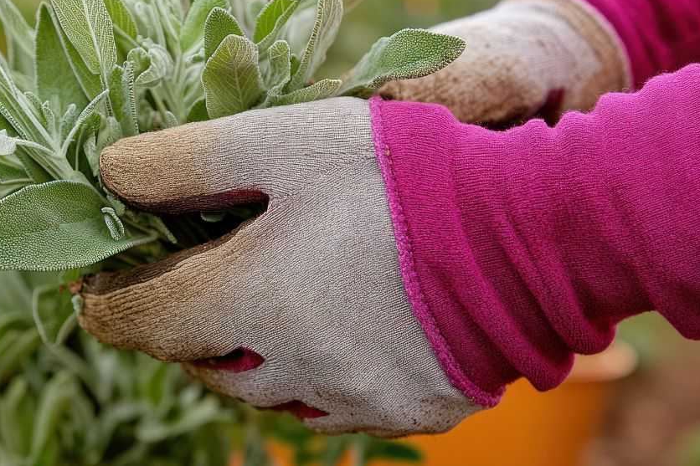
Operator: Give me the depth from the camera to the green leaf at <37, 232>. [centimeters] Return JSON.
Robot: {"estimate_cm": 50.5}
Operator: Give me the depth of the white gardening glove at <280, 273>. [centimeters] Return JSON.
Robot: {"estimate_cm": 51.7}
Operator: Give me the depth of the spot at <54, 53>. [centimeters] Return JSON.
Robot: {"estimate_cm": 54.6}
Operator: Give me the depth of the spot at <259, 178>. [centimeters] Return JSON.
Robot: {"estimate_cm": 51.7}
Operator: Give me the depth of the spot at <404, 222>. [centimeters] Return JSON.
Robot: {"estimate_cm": 50.5}
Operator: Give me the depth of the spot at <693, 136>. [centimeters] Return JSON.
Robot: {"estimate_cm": 50.5}
